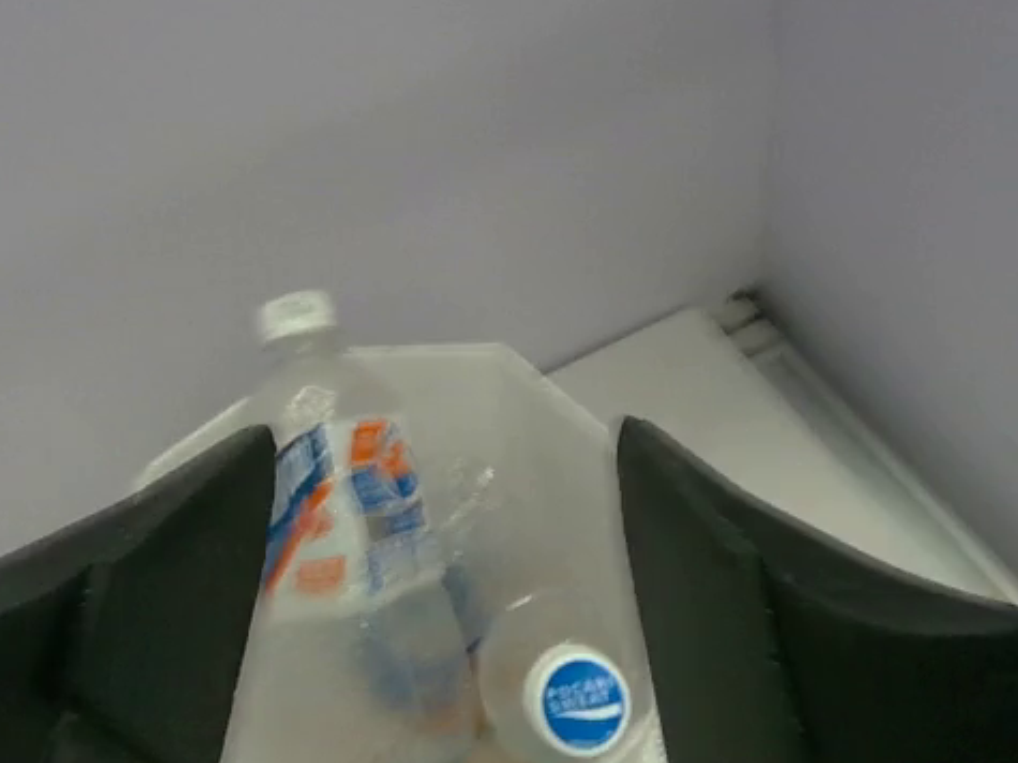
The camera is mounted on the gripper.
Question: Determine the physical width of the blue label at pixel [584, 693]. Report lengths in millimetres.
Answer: approx. 25mm

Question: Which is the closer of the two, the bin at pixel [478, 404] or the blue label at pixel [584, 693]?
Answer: the blue label

